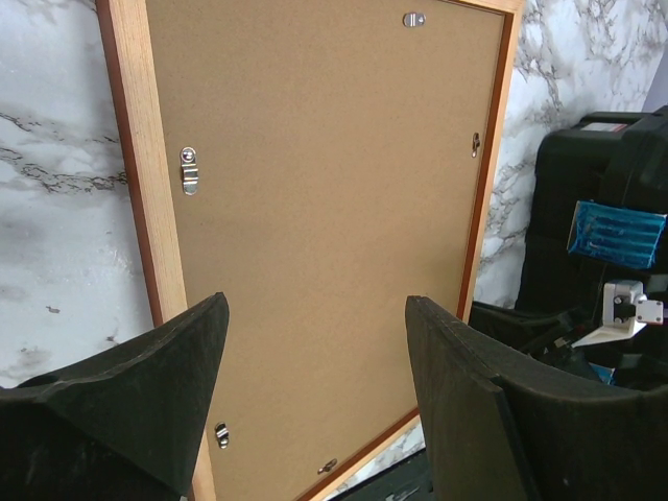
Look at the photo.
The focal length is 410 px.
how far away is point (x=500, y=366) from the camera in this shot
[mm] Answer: 82
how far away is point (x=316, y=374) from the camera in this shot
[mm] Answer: 341
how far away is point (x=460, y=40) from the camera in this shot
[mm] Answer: 320
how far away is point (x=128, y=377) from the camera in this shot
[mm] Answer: 77
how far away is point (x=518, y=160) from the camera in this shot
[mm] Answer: 477
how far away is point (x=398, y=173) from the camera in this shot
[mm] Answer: 323
